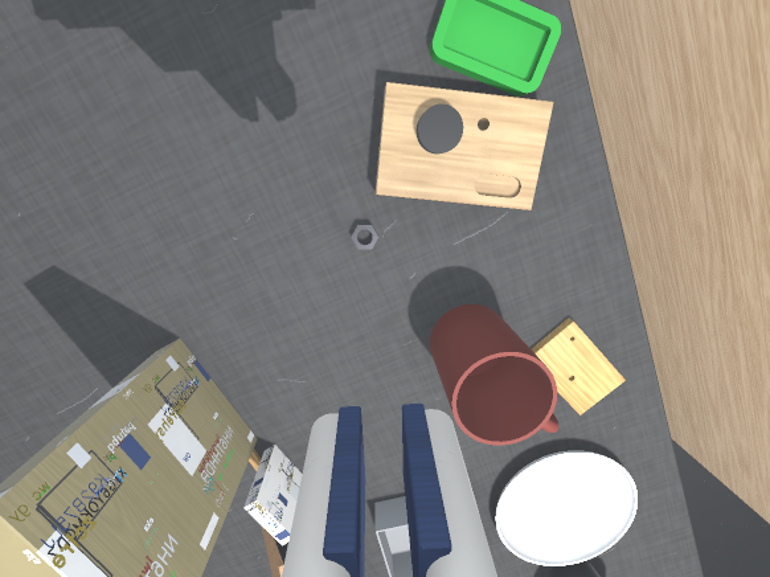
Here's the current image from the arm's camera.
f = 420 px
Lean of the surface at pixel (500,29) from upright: 90 degrees
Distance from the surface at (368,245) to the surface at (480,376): 0.16 metres
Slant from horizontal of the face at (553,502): 0 degrees
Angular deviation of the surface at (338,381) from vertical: 90 degrees
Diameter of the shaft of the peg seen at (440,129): 0.03 metres
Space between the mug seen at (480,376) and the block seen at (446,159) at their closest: 0.08 metres
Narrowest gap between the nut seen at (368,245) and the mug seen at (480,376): 0.09 metres
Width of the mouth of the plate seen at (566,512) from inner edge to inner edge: 0.14 metres
